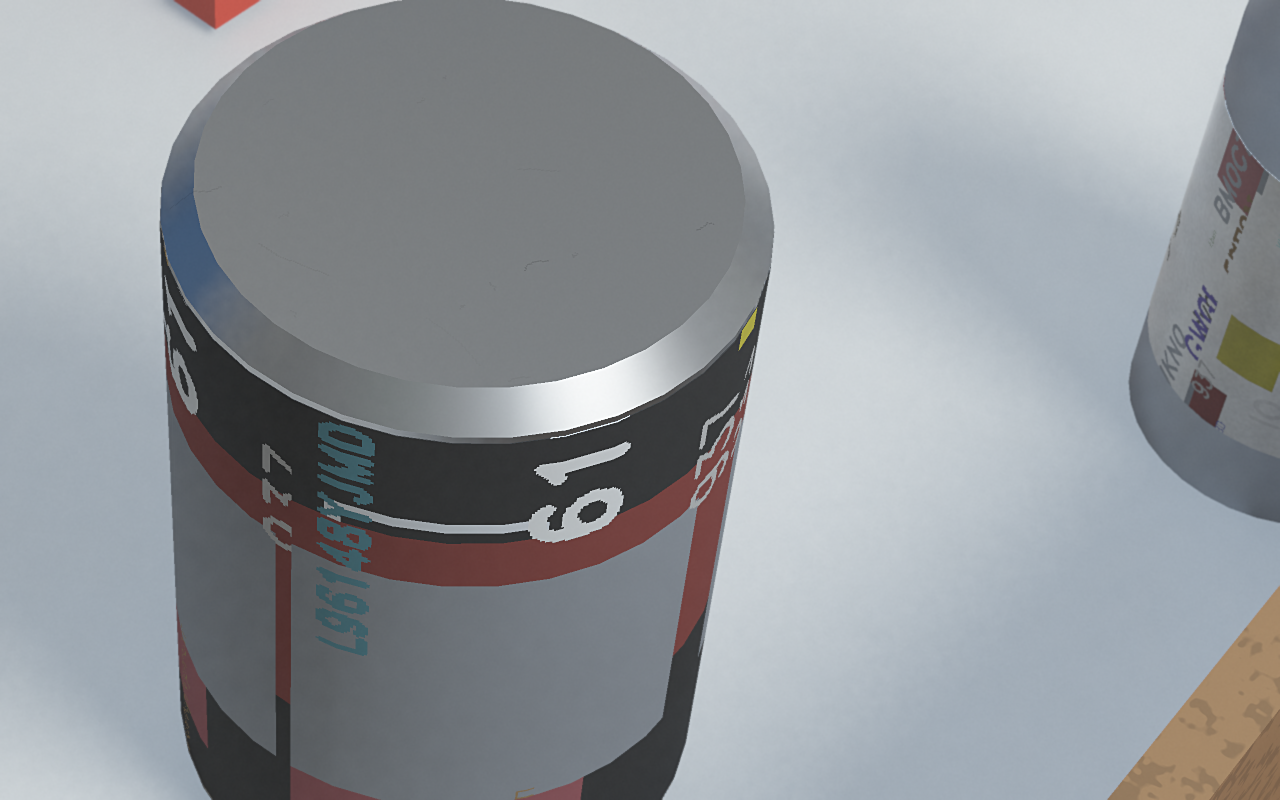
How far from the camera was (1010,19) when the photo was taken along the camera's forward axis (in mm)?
554

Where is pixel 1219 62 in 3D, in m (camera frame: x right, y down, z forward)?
(0.107, -0.062, 0.551)

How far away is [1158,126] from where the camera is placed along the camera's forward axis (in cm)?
53.8

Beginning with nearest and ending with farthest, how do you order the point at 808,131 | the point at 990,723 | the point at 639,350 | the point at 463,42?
the point at 639,350, the point at 463,42, the point at 990,723, the point at 808,131

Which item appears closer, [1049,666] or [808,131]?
[1049,666]

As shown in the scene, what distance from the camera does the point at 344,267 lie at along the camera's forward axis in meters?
0.347

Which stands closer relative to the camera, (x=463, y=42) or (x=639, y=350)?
(x=639, y=350)

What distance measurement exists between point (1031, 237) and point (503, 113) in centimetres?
17.3

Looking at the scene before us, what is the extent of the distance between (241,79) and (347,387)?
5.0 centimetres

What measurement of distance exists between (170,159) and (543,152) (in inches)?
1.77

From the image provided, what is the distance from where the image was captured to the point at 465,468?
0.341m

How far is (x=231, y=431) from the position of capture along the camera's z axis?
353 millimetres

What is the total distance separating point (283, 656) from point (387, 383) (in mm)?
56

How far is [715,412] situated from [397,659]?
5.1 cm

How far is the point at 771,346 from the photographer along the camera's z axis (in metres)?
0.494

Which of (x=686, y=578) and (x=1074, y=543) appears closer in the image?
(x=686, y=578)

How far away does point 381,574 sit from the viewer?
0.357 meters

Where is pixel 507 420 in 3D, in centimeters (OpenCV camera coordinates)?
(-1.5, 0.2, 33.7)

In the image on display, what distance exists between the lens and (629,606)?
1.225 ft

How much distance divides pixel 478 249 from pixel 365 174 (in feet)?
0.059

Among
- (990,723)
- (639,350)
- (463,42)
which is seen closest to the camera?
(639,350)

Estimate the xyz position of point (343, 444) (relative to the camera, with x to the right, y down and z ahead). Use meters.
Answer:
(-0.034, 0.005, 0.341)

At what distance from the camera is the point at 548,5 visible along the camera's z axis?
1.787 ft
